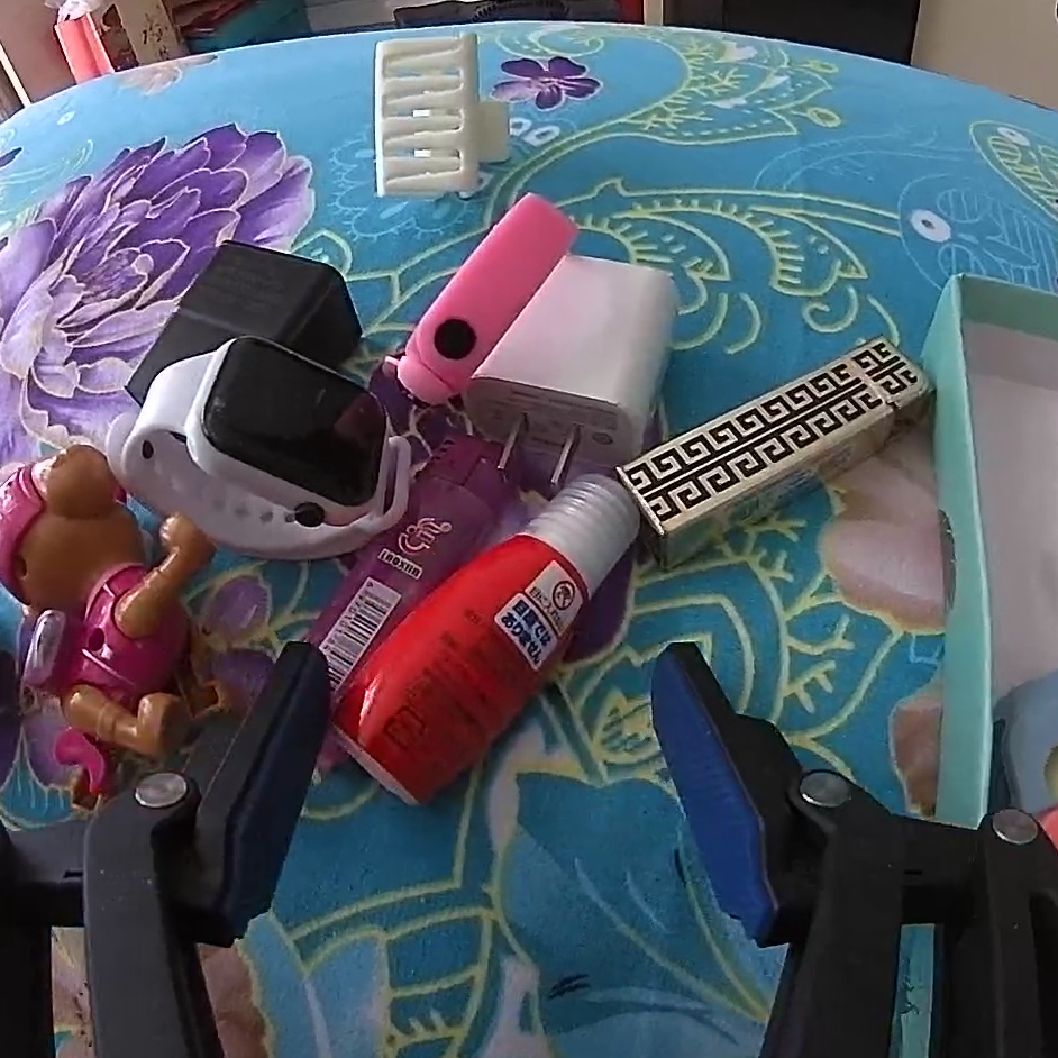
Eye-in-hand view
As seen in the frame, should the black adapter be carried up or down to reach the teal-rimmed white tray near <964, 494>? down
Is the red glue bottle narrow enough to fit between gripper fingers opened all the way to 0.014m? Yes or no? No.
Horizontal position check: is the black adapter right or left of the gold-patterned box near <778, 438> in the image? left
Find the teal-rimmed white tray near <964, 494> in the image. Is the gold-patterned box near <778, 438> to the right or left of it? left
